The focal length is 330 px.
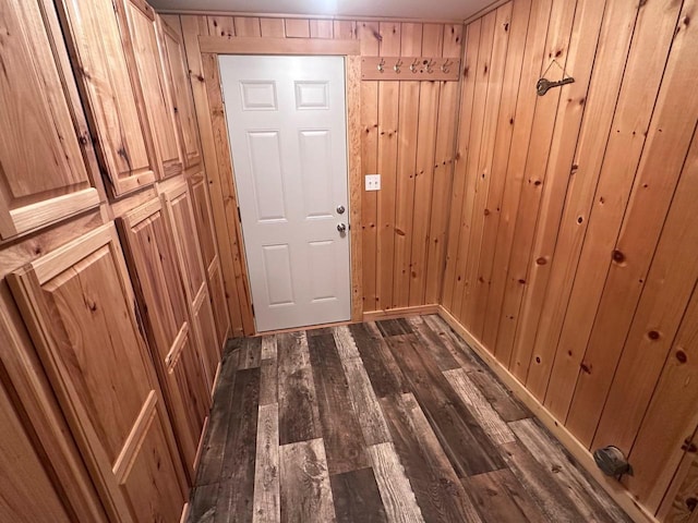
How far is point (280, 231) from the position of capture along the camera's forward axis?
8.19ft

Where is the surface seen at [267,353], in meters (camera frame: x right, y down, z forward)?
(-0.62, 0.71, 2.50)

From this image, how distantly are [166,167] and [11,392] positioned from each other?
1.15 meters

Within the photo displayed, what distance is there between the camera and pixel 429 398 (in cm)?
203

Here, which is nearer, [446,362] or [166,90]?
[166,90]

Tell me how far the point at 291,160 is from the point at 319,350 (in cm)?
143

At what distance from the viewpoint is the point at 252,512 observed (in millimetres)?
1430

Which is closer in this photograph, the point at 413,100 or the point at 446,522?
the point at 446,522

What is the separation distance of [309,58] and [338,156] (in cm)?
64

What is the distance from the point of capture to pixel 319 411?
1949mm

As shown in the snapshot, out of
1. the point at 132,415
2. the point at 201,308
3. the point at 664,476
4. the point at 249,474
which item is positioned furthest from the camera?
the point at 201,308

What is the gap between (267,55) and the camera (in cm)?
208

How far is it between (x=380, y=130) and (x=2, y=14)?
201 centimetres

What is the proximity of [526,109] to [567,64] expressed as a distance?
292mm

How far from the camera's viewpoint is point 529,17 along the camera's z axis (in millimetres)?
1685

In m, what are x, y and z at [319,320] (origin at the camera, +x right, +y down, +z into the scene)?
(-0.26, 0.51, 2.82)

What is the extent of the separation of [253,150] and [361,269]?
123cm

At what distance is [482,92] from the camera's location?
214 centimetres

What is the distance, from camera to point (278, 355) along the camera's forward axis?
2475 mm

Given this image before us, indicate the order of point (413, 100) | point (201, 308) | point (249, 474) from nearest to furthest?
point (249, 474) → point (201, 308) → point (413, 100)

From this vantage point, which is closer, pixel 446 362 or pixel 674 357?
pixel 674 357

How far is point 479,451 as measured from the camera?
1676mm

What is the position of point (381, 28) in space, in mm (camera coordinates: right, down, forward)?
(214, -1547, 2164)
